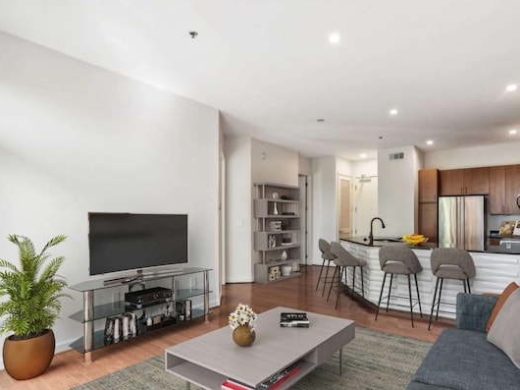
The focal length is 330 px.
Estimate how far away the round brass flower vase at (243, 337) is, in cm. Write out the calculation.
Edges: (232, 336), (255, 336)
Real size ≈ 15.8 cm
Size in the image = 255 - 232 = 23 px
Distance = focal length * real size / size in the image = 330 * 15.8 / 23 = 226.7 cm
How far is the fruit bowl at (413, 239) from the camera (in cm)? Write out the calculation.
Edges: (402, 239), (428, 239)
Real size ≈ 37.2 cm
Size in the image = 428 - 402 = 26 px
Distance = focal length * real size / size in the image = 330 * 37.2 / 26 = 472.2 cm
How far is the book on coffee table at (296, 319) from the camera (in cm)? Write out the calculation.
Edges: (279, 321), (309, 321)
Real size ≈ 24.7 cm
Size in the image = 309 - 279 = 30 px
Distance = focal length * real size / size in the image = 330 * 24.7 / 30 = 271.7 cm
